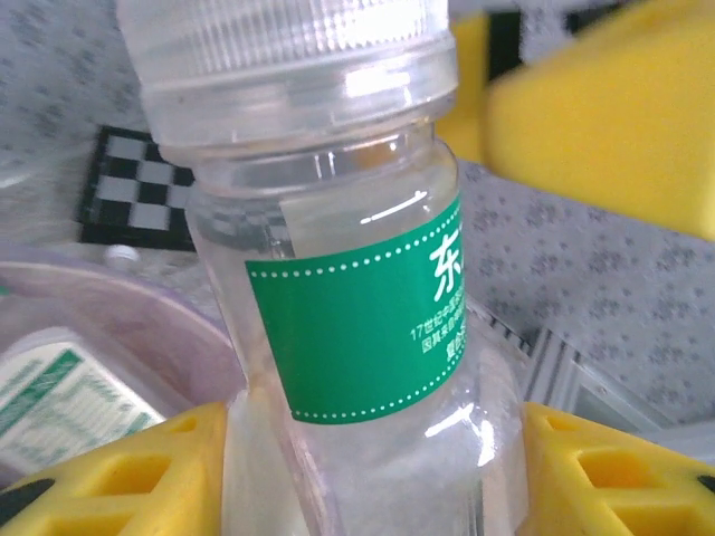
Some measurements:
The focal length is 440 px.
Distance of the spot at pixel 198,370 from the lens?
Around 8.5 inches
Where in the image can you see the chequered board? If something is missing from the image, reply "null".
140,190
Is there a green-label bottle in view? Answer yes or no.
Yes
